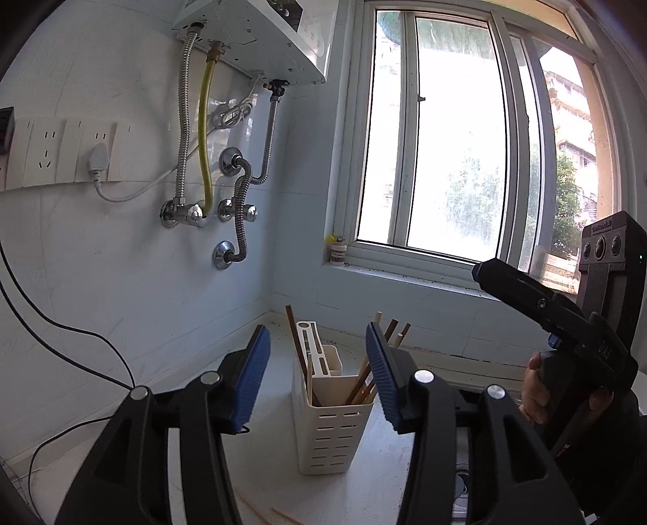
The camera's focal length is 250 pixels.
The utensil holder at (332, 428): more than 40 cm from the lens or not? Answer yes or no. no
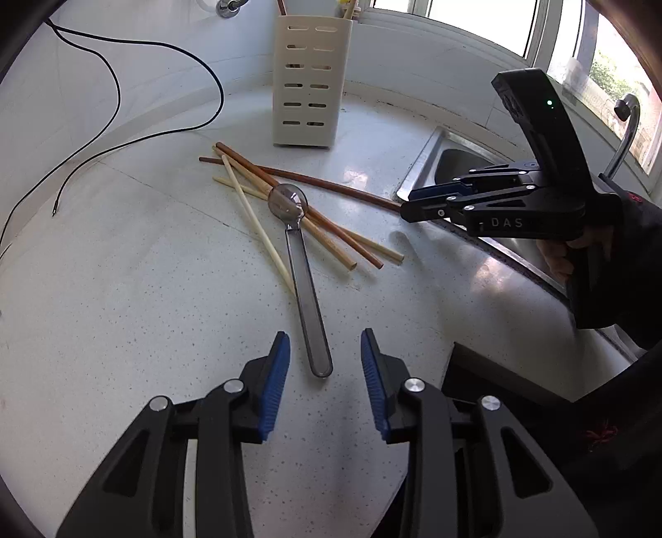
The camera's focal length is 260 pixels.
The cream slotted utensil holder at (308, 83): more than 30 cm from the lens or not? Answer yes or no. no
